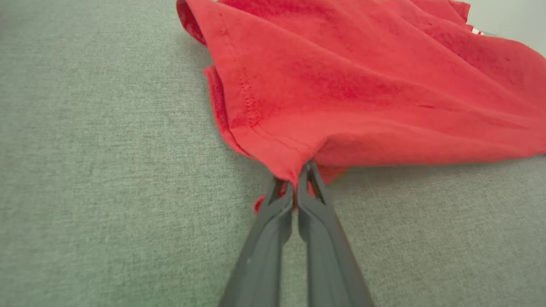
- which is deeper the point at (220, 270) or the garment seen at (376, 73)
- the garment seen at (376, 73)
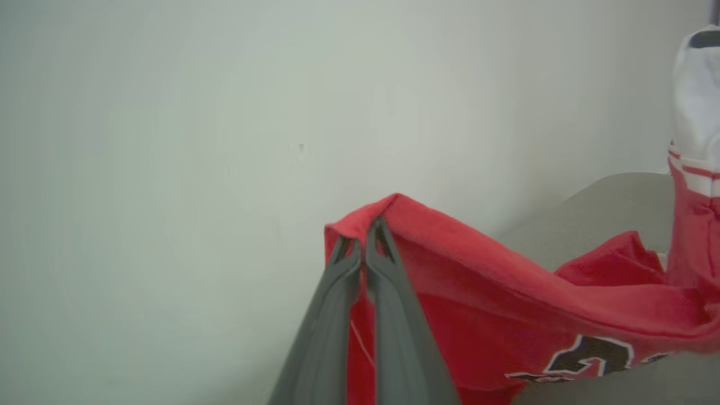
- which is deeper the point at (527, 199) or the point at (310, 208)
- the point at (527, 199)
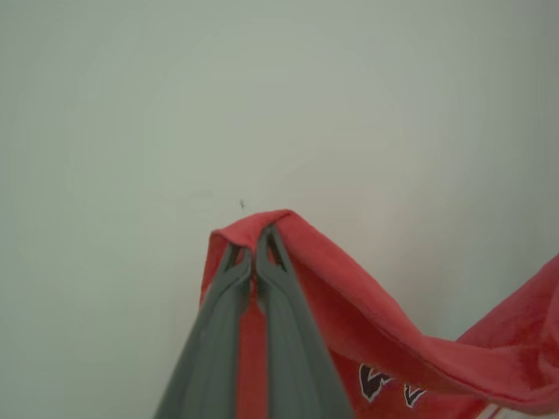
- which is deeper the point at (138, 272) or the point at (13, 100)
- the point at (138, 272)
